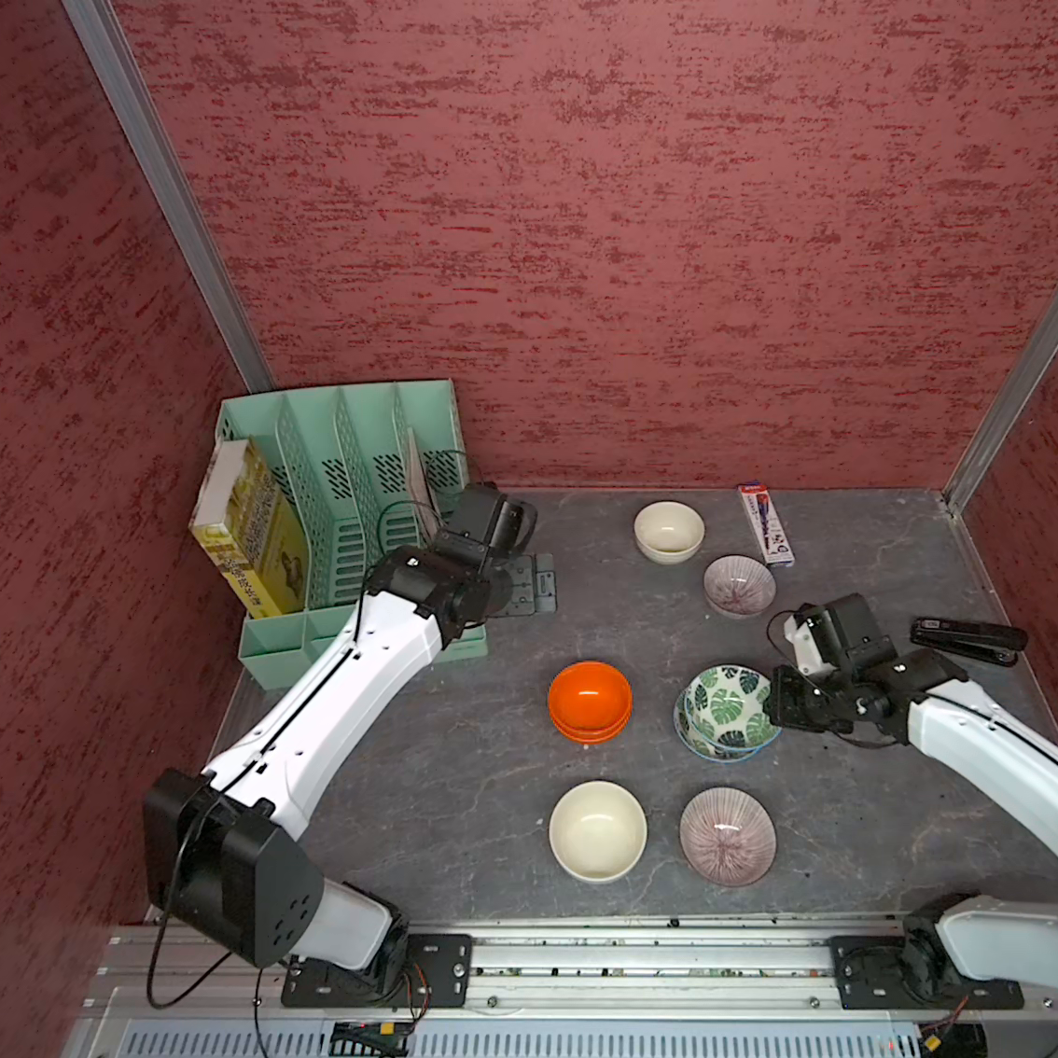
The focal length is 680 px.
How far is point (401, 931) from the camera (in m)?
0.684
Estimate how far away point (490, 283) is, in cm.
95.8
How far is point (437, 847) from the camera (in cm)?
83.9
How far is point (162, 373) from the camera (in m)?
0.859
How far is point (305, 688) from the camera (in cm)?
47.6
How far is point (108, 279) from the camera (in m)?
0.762
